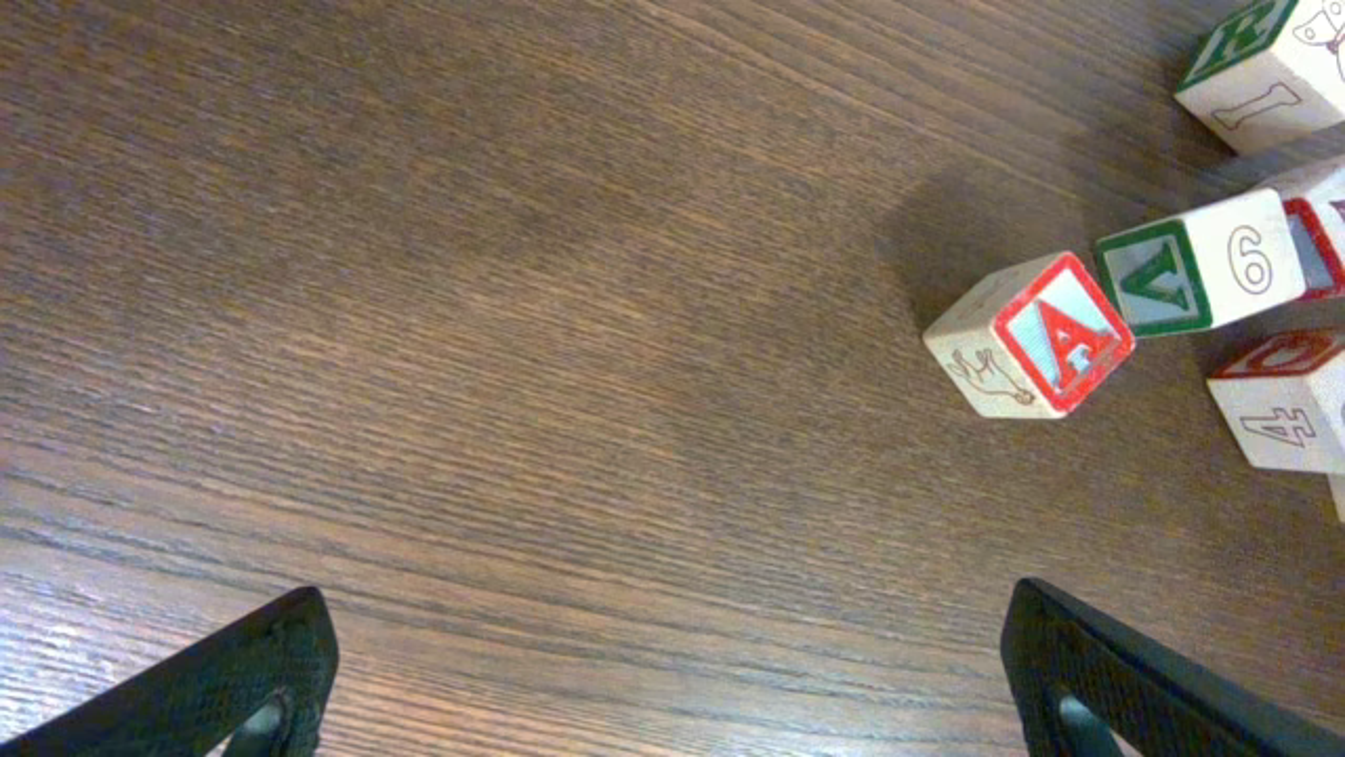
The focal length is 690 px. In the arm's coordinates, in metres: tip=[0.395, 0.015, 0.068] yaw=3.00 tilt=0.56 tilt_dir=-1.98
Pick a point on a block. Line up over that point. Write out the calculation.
Block: pixel (1030, 339)
Going straight down, the gripper lands at: (619, 538)
Offset right in the image ≈ 0.093 m
Offset up in the image ≈ 0.050 m
Image right, in the arm's axes = (cos(yaw), sin(yaw)) = (cos(3.00), sin(3.00)) = (-0.990, 0.141)
Image up, in the arm's axes = (-sin(yaw), cos(yaw)) = (-0.141, -0.990)
Move = offset right * image right + offset up * image up = 0.093 * (-0.990, 0.141) + 0.050 * (-0.141, -0.990) = (-0.099, -0.036) m
Target = tip + move = (0.395, 0.015) + (-0.099, -0.036) = (0.296, -0.021) m
Distance to move = sqrt((-0.099)^2 + (-0.036)^2) = 0.105 m
Lined up before the move (within 0.02 m)? 0.105 >= 0.02, so no
